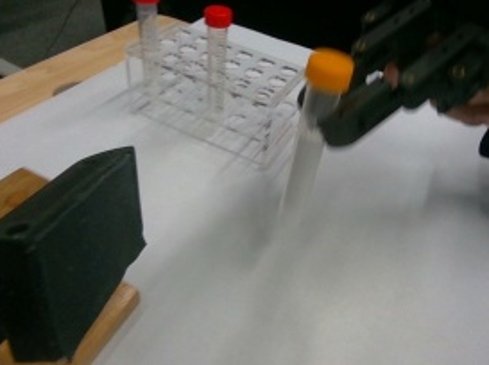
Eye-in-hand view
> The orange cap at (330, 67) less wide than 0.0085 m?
no
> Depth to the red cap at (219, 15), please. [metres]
That's 0.300 m.
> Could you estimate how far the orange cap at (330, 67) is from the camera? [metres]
0.172 m or so.
